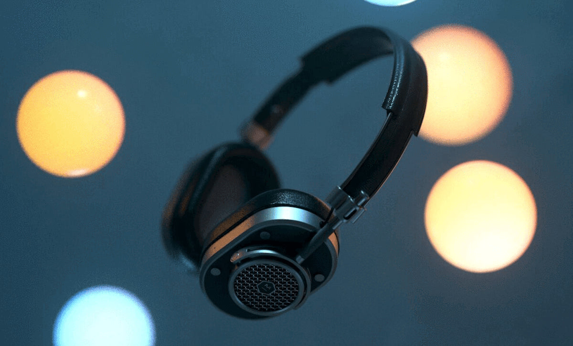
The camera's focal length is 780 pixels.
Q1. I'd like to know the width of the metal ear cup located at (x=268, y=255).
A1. ~8.4cm

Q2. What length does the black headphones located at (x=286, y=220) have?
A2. ~18.5cm

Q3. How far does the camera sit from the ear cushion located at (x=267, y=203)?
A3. ~43.6cm

